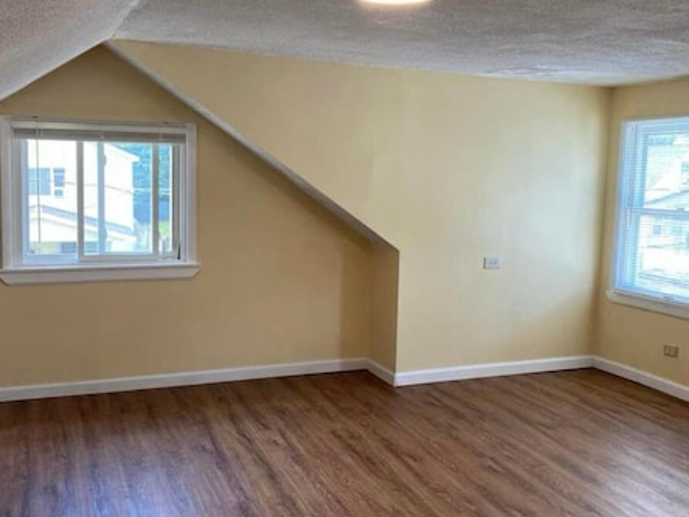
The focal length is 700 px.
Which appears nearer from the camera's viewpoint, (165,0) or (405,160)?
(165,0)

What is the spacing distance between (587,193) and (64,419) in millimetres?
4119

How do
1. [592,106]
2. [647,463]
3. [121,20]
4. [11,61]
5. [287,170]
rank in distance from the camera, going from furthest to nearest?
[592,106]
[287,170]
[647,463]
[121,20]
[11,61]

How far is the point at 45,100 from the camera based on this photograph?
4.42m

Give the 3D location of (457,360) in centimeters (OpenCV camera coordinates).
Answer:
(85, 77, 530)

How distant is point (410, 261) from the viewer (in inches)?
198

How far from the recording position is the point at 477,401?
15.8ft

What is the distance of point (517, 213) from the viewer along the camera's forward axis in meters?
5.33

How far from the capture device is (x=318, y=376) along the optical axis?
5295mm

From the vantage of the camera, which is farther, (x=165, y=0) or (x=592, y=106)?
(x=592, y=106)

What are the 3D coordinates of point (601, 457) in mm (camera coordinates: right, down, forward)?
(1438, 1112, 3958)

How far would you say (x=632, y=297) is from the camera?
5.38 m

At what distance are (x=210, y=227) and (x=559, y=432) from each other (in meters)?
2.66

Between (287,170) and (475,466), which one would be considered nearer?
(475,466)

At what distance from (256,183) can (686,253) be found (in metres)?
3.06

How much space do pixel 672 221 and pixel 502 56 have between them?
196cm

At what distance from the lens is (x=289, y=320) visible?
523 centimetres

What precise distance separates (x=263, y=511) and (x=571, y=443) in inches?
76.6

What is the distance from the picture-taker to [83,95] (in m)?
4.50

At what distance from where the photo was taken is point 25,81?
3.70m

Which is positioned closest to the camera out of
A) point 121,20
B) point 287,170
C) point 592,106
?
point 121,20

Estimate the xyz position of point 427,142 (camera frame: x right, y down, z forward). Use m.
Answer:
(0.59, -0.82, 4.96)

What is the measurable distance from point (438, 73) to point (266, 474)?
2906 mm
